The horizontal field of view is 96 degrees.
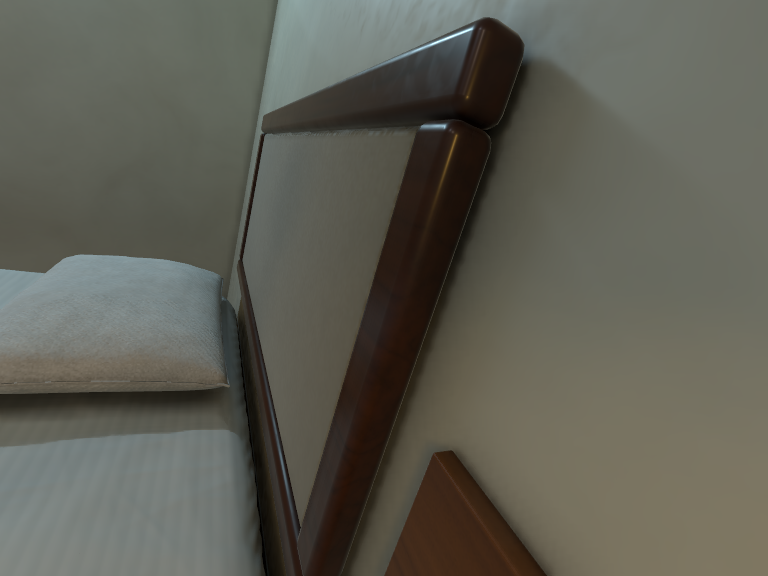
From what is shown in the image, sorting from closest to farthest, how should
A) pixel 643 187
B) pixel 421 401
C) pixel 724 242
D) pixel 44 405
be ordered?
pixel 724 242
pixel 643 187
pixel 421 401
pixel 44 405

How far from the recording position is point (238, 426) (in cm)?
69.2

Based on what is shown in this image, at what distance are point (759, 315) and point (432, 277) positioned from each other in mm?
168

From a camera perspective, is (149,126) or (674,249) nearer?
(674,249)

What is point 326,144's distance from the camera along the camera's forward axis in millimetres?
489

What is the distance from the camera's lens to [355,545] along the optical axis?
1.147 ft

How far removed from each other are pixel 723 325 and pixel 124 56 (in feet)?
6.74

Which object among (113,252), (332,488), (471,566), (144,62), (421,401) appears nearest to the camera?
(471,566)

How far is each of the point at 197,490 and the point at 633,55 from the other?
69.7 centimetres

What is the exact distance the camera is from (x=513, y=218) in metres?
0.22

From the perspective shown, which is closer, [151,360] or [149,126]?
[151,360]

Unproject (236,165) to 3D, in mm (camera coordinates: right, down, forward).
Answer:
(-759, -630, 1767)

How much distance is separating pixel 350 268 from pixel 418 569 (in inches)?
9.92

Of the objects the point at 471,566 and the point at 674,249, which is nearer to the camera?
the point at 674,249

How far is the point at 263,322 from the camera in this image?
29.07 inches

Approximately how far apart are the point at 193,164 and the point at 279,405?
5.240ft

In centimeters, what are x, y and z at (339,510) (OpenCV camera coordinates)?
(-4.1, 20.3, 31.3)

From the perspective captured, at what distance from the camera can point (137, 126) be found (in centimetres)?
155.0

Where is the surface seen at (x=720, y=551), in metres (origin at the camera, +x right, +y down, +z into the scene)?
(0.120, 0.094, 0.123)

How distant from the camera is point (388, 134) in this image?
31.9cm

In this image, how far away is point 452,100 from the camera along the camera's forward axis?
0.734ft

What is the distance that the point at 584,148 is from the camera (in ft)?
0.61

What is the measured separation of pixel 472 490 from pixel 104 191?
2.01 metres
